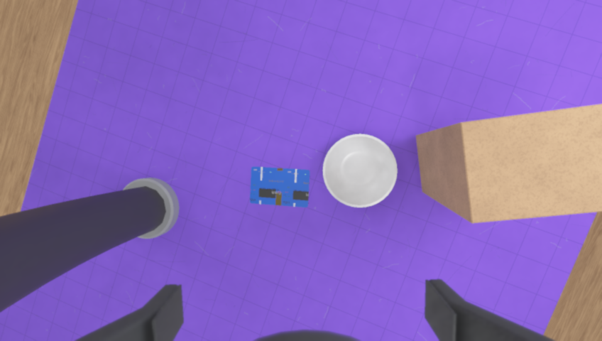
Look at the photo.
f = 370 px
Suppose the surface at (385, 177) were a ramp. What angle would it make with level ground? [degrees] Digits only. 43
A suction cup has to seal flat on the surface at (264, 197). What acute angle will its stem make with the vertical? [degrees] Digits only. 0
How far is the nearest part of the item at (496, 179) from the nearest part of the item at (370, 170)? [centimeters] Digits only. 3
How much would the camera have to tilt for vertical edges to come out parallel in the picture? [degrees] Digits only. 81
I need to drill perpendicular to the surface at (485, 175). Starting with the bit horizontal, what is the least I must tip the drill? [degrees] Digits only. 90
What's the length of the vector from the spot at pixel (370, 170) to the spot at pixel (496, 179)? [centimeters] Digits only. 24
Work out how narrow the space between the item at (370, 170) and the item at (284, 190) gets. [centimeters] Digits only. 3
